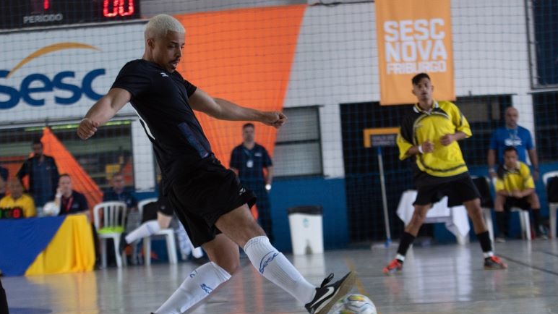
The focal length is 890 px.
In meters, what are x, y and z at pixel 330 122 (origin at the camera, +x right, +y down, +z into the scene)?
(0.95, -0.64, 16.73)

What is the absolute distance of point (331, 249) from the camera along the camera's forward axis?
16486 millimetres

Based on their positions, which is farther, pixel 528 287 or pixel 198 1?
pixel 198 1

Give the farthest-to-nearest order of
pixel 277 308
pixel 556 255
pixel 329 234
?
pixel 329 234 > pixel 556 255 > pixel 277 308

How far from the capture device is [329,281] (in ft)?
15.3

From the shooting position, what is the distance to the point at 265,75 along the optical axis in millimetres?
16473

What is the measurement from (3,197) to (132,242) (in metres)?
2.60

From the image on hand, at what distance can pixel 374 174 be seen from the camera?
54.6 ft

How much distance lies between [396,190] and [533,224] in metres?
2.49

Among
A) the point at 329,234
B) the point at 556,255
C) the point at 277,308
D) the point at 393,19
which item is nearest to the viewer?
the point at 277,308

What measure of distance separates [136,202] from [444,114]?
765 centimetres

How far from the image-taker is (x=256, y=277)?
10.4 meters

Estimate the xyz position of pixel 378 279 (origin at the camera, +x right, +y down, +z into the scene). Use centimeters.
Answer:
(101, 125, 917)

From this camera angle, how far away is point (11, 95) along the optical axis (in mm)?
16371

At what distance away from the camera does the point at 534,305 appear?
20.4 ft

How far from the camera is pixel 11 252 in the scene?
13709mm

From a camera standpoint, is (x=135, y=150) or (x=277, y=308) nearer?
(x=277, y=308)

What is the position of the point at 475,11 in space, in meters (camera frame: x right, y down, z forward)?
(3.60, -2.68, 16.83)

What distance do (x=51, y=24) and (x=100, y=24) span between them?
114 cm

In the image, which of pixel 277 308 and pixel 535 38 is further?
pixel 535 38

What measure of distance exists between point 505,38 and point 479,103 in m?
1.27

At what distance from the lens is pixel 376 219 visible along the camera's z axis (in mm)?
16811

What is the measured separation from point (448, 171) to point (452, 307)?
3.20m
